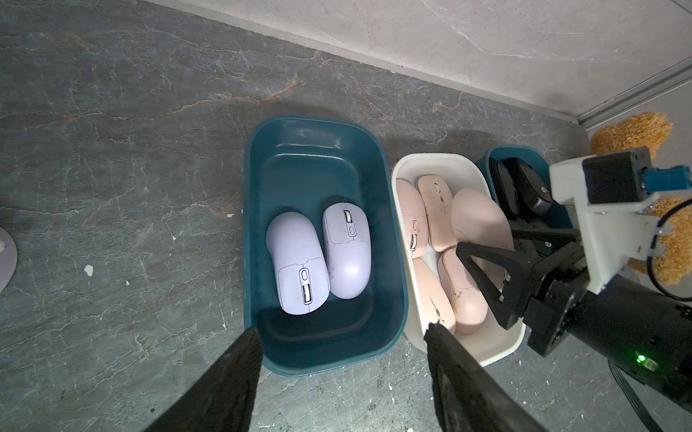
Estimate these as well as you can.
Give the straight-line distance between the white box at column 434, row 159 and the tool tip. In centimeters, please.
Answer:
The gap is 30.2 centimetres.
